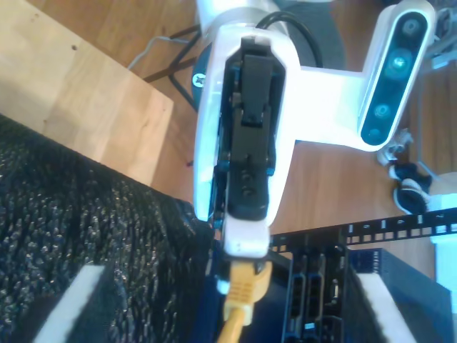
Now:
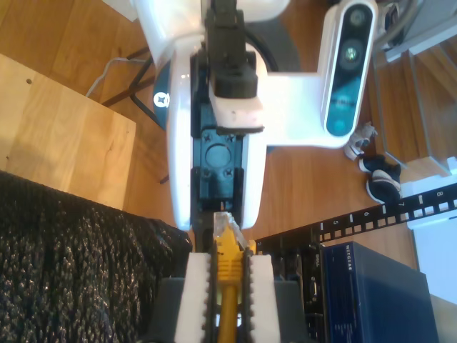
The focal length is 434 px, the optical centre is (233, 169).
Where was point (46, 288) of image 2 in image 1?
[69, 254]
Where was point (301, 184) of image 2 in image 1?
[328, 183]
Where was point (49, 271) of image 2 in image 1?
[73, 238]
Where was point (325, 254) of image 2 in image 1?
[350, 257]
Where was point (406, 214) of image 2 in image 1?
[443, 226]
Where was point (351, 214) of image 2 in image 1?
[383, 220]
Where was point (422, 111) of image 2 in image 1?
out of view
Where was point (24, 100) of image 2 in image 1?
[67, 66]
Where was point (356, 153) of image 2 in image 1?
[388, 159]
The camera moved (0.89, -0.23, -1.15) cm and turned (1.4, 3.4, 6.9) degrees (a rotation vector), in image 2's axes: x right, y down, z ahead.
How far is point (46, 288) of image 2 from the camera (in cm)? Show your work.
Same point in image 1: (69, 254)
Lens distortion: small
Corrected for the turn = (69, 254) rotated by (-1.4, -3.4, -6.9) degrees = (50, 289)
Disparity in x = 50 − 46 = 4 px, too small to triangulate
Depth ≈ 45.8 cm
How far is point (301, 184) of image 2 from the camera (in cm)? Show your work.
Same point in image 1: (328, 183)
Lens distortion: small
Corrected for the turn = (328, 183) rotated by (-1.4, -3.4, -6.9) degrees = (303, 184)
Disparity in x = 303 − 301 = 2 px, too small to triangulate
Depth ≈ 279.4 cm
